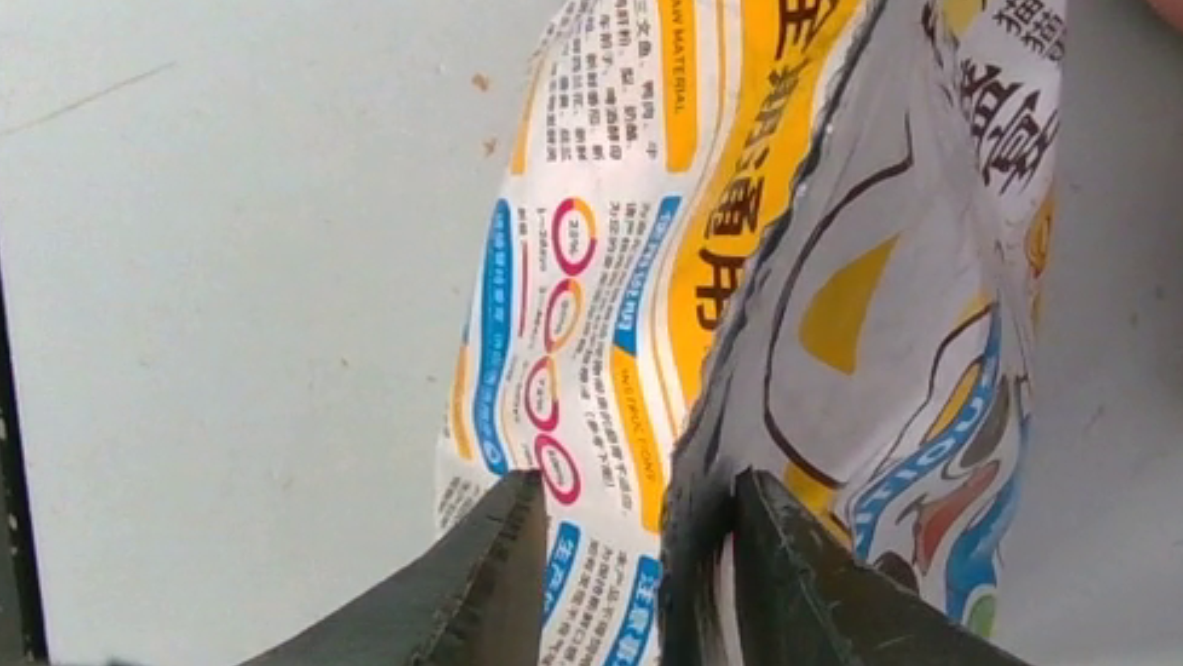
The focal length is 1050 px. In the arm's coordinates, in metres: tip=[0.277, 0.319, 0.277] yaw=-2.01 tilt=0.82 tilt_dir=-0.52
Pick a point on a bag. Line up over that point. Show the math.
Bag: pixel (758, 303)
Spot straight below the gripper: (610, 424)
Offset right in the picture ~ 0.018 m
Offset up in the picture ~ 0.026 m
Picture right, in the arm's axes = (cos(yaw), sin(yaw)) = (cos(-2.01), sin(-2.01)) = (-0.425, -0.905)
Picture up, in the arm's axes = (-sin(yaw), cos(yaw)) = (0.905, -0.425)
Move = offset right * picture right + offset up * picture up = 0.018 * (-0.425, -0.905) + 0.026 * (0.905, -0.425) = (0.016, -0.027) m
Goal = tip + move = (0.277, 0.319) + (0.016, -0.027) = (0.293, 0.292) m
Length of the move = sqrt(0.016**2 + (-0.027)**2) = 0.031 m
Lined up before moving (within 0.02 m)? 0.031 >= 0.02, so no
